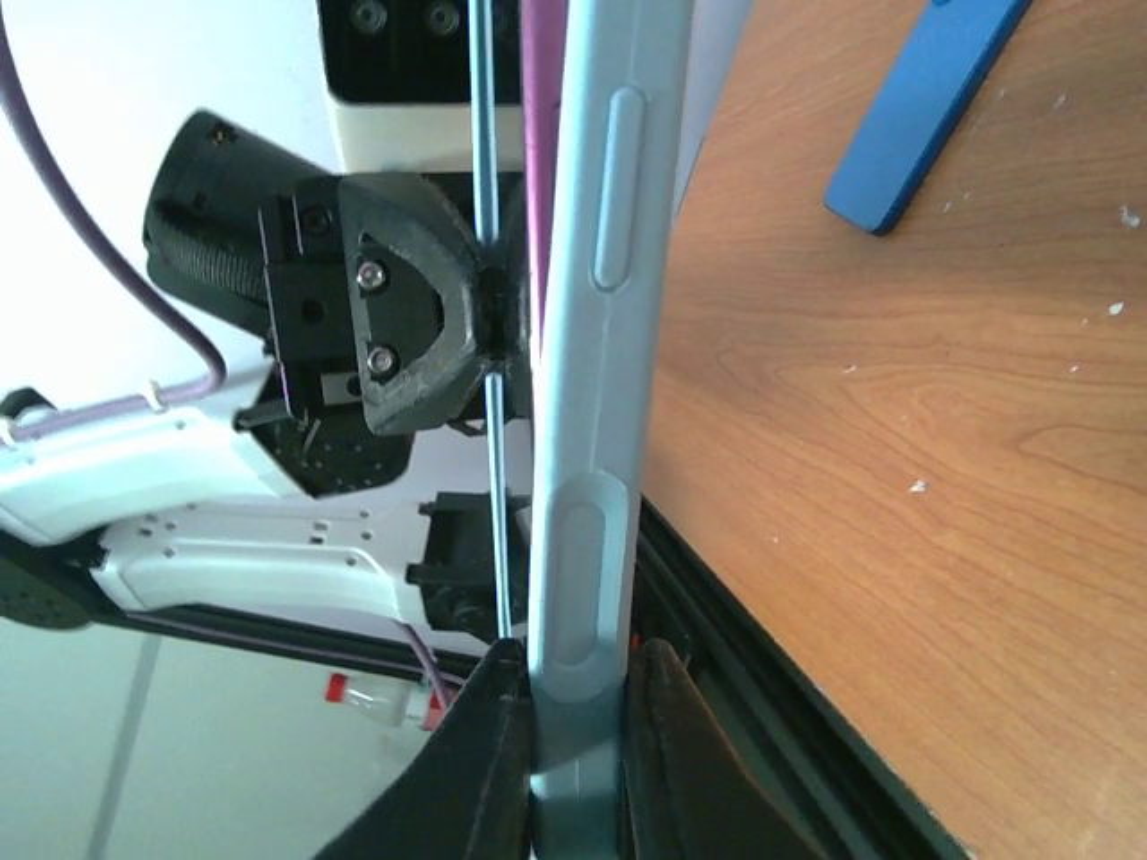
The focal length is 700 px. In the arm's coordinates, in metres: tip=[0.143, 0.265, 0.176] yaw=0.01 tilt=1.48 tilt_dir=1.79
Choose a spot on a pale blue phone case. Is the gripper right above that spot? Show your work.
Pale blue phone case: at (601, 396)
Where the gripper would land: right of the picture
Offset right in the picture ≈ 0.041 m, after correcting for the viewing angle (in raw pixels, the point is left of the landing spot)
Offset up in the picture ≈ 0.003 m
Picture right, in the arm's axes = (cos(yaw), sin(yaw)) = (cos(0.01), sin(0.01)) = (1.000, 0.010)
Picture up, in the arm's axes = (-sin(yaw), cos(yaw)) = (-0.010, 1.000)
Move = offset right × picture right + offset up × picture up = 0.041 × (1.000, 0.010) + 0.003 × (-0.010, 1.000) = (0.041, 0.003) m
New position = tip + move = (0.143, 0.265) + (0.041, 0.003) = (0.184, 0.268) m
Length of the move = √(0.041² + 0.003²) = 0.041 m
Lined up (within 0.02 m)? 0.041 ≥ 0.02, so no
